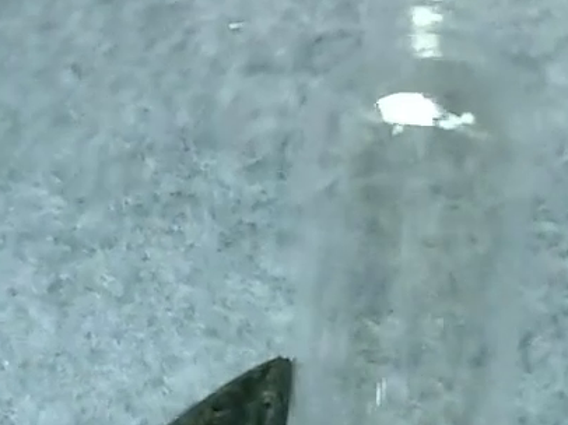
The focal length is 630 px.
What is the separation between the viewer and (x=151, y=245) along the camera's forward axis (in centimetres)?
15.6

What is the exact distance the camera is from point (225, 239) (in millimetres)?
147

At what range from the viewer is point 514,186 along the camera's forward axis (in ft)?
0.418

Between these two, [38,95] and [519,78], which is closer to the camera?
[519,78]

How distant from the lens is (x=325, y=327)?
5.86 inches

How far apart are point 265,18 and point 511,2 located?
5.1 centimetres

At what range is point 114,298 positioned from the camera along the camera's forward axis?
0.161 m

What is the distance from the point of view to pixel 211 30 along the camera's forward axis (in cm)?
14.5

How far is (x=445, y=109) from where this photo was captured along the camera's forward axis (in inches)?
5.31

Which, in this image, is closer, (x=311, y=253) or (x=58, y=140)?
(x=311, y=253)

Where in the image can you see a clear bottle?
[409, 346]

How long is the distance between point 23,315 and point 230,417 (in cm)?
7.9

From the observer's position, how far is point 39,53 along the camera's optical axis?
0.537 ft

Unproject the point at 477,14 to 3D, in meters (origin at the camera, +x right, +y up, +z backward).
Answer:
(0.038, 0.038, -0.123)

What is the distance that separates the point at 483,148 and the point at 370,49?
0.103ft

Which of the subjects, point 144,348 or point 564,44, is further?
point 144,348

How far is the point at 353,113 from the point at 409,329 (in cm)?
5.0

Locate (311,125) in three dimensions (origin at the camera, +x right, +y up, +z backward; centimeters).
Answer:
(0.6, 1.9, -13.8)
